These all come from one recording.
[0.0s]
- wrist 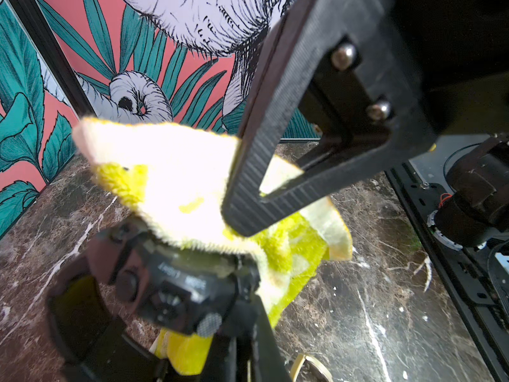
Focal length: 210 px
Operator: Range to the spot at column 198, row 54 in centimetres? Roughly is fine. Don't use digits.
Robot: forty-seven centimetres
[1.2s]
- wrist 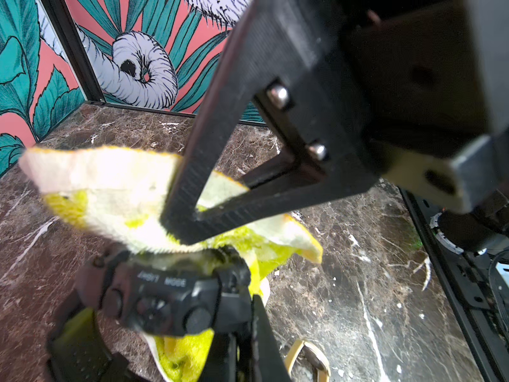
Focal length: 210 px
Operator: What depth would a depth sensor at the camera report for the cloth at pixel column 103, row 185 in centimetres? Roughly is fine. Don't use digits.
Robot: six centimetres
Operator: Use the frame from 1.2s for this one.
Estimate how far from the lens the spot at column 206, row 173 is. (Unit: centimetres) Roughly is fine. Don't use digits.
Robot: seven centimetres
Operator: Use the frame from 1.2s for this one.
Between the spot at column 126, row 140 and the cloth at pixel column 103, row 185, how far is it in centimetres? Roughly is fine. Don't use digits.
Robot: forty-five centimetres
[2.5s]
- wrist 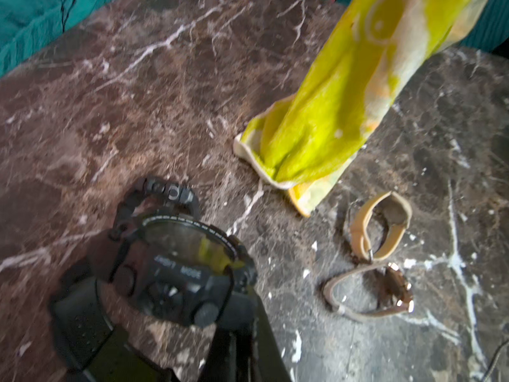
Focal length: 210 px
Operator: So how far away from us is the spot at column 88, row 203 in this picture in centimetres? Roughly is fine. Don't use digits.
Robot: twenty-two centimetres
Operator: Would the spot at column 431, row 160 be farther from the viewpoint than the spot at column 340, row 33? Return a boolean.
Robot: true
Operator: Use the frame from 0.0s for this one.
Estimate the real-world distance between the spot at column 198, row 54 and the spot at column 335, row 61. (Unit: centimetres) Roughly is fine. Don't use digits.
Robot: fifty centimetres
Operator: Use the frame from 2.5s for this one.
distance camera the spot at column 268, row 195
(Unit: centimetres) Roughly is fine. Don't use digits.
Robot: twenty-five centimetres
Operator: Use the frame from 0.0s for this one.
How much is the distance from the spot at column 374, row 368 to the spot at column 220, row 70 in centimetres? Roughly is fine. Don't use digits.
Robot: fifty-five centimetres
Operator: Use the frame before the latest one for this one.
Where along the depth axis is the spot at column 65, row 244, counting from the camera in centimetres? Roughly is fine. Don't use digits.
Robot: twenty-nine centimetres
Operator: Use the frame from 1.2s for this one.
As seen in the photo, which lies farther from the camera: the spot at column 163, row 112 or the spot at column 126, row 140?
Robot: the spot at column 163, row 112
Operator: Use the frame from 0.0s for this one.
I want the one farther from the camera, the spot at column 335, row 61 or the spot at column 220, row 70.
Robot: the spot at column 220, row 70
